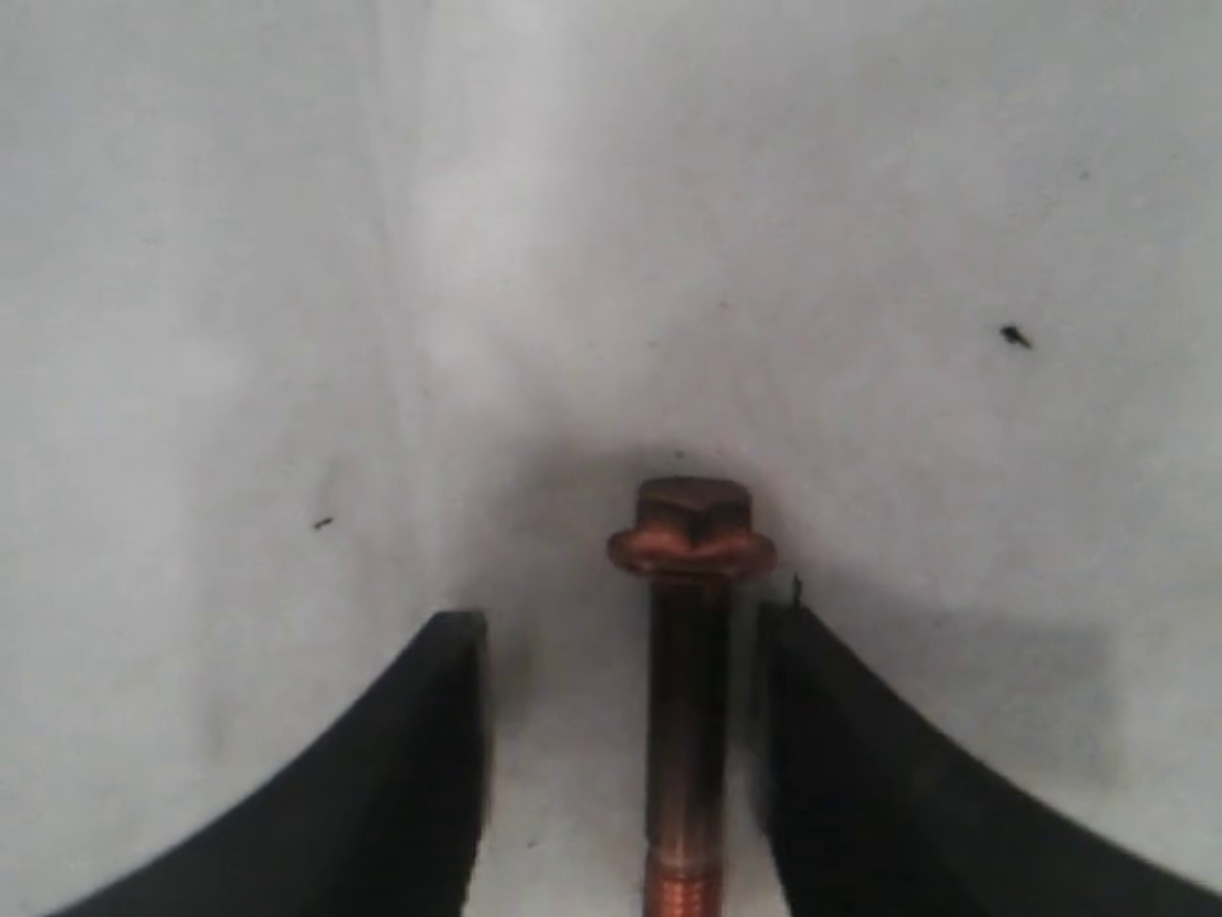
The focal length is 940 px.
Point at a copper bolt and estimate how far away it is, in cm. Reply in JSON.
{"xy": [694, 543], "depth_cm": 10.6}
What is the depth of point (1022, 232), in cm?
10.8
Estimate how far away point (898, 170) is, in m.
0.11
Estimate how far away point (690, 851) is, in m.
0.11
